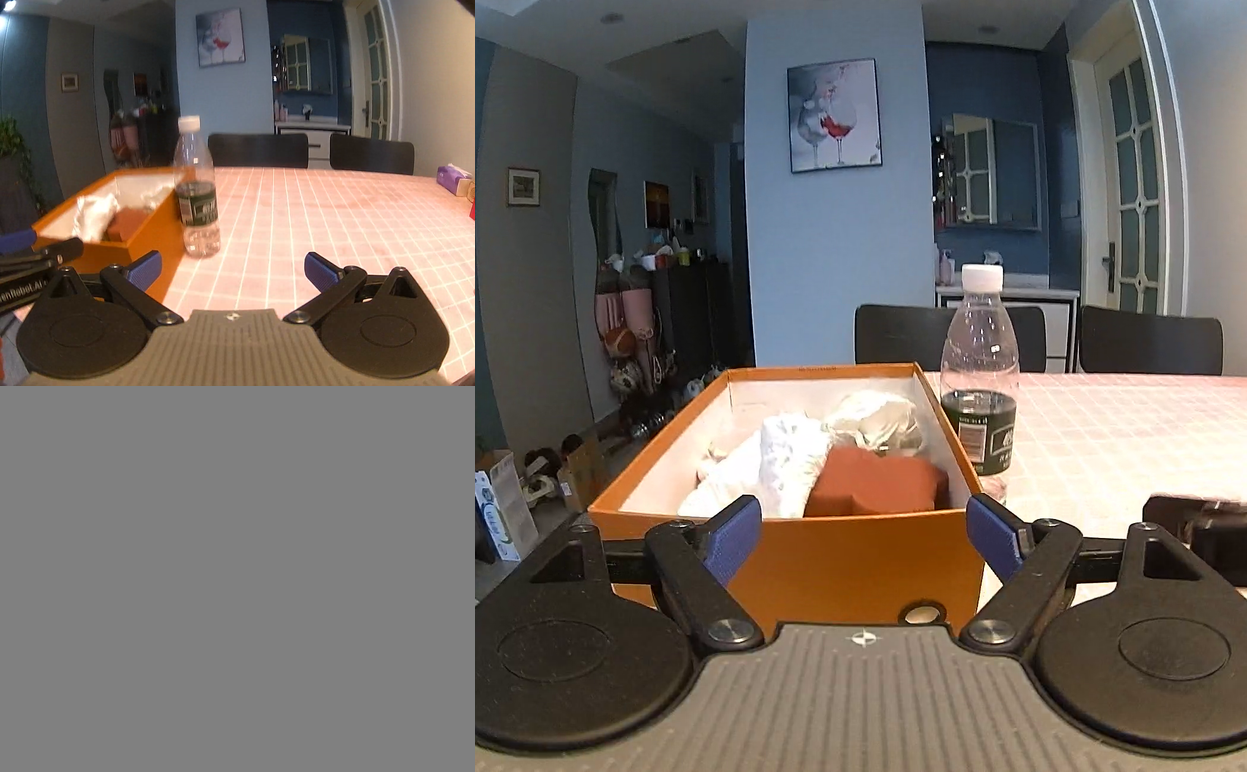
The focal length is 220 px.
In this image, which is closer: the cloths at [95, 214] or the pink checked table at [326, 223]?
the cloths
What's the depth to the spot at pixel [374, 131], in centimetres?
about 158.5 centimetres
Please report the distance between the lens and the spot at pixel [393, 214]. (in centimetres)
about 44.0 centimetres
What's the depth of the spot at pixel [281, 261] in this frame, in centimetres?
about 34.0 centimetres
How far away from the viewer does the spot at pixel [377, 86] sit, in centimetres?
about 138.7 centimetres
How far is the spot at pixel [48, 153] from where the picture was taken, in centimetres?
about 152.4 centimetres
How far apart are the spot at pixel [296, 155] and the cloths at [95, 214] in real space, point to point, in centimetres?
about 72.9 centimetres
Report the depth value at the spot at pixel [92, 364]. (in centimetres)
about 3.4 centimetres
